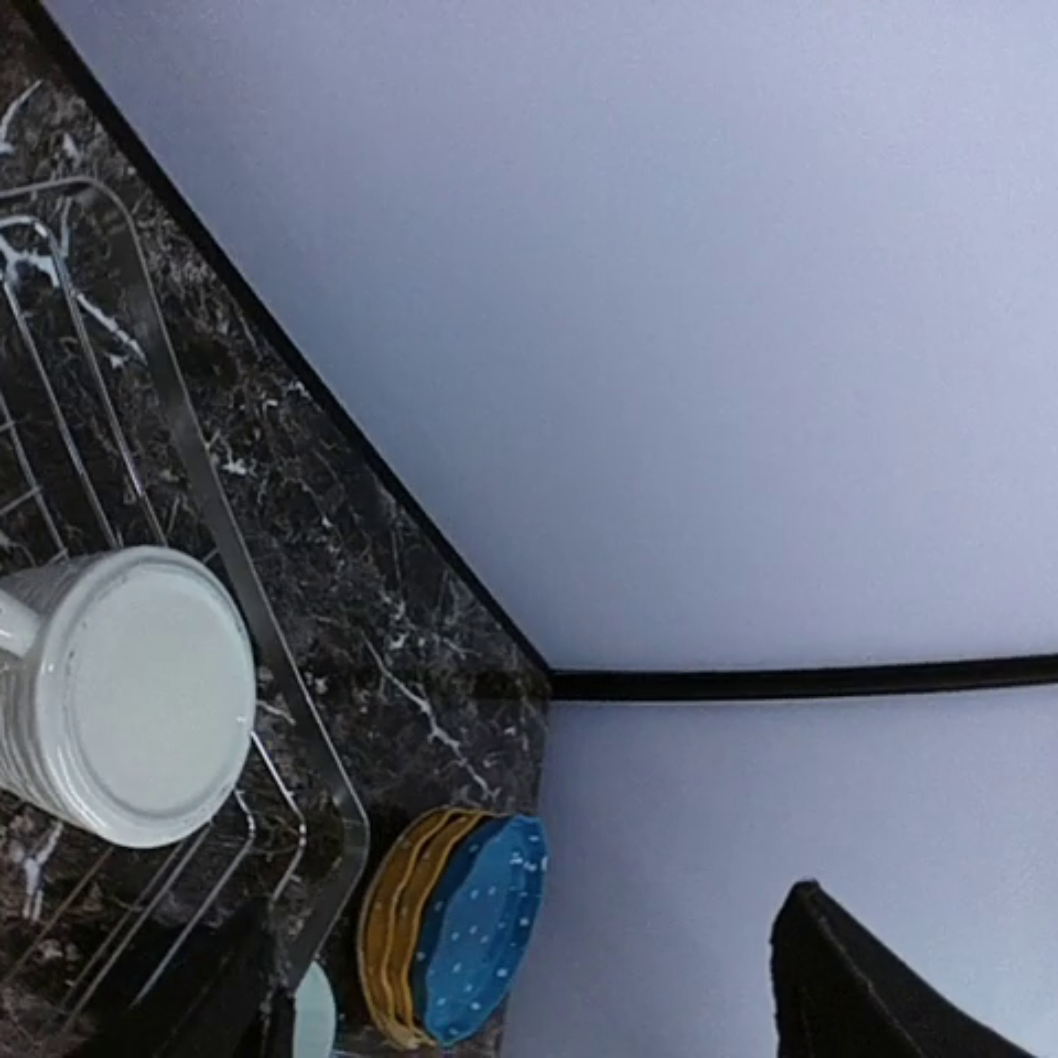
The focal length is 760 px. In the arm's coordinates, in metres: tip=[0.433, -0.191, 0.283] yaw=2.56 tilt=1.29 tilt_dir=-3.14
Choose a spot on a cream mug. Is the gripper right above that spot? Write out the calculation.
Cream mug: at (98, 673)
Where the gripper would land: left of the image
Gap right in the image ~ 0.057 m
Gap up in the image ~ 0.029 m
Image right, in the arm's axes = (cos(yaw), sin(yaw)) = (cos(2.56), sin(2.56)) = (-0.836, 0.549)
Image up, in the arm's axes = (-sin(yaw), cos(yaw)) = (-0.549, -0.836)
Move = gap right * image right + gap up * image up = 0.057 * (-0.836, 0.549) + 0.029 * (-0.549, -0.836) = (-0.064, 0.007) m
New position = tip + move = (0.433, -0.191) + (-0.064, 0.007) = (0.369, -0.184) m
Distance to move = sqrt((-0.064)**2 + 0.007**2) = 0.064 m
Lined up (within 0.02 m)? 0.064 >= 0.02, so no
